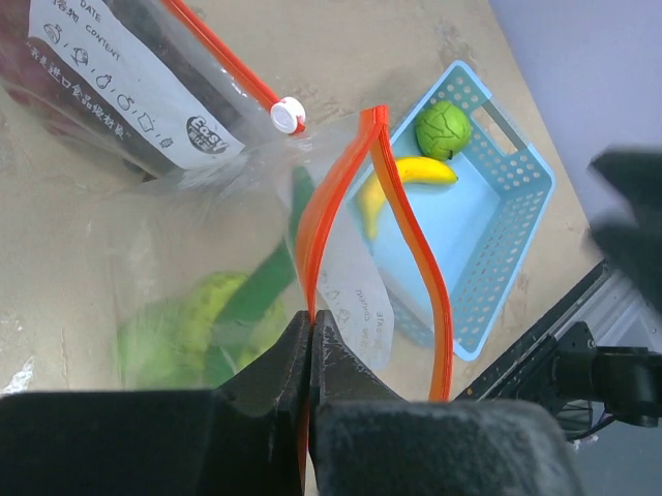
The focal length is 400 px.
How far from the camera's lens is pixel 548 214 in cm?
64.5

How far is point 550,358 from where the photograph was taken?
1.861 ft

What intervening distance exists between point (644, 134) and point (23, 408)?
79.6 cm

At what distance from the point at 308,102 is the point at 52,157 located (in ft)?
0.858

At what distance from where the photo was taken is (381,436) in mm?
31

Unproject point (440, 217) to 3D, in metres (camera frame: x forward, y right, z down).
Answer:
(0.523, 0.135, -0.044)

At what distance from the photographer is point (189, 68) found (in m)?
0.205

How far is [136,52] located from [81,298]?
209 millimetres

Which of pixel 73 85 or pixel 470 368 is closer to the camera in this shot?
pixel 73 85

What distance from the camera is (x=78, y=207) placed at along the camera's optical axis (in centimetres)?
33.5

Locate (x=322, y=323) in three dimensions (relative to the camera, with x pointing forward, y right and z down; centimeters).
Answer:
(12.4, -0.4, 2.2)

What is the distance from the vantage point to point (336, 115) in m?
0.480

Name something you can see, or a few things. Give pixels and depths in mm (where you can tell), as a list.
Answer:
- light-blue basket [508,222]: 536 mm
- orange-red zipper [336,196]
- yellow banana [404,177]

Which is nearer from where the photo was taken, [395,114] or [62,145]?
[62,145]

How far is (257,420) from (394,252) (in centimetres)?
44.1

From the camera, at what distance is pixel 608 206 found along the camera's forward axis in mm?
696

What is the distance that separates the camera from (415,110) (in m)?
0.430

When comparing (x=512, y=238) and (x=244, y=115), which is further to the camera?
(x=512, y=238)
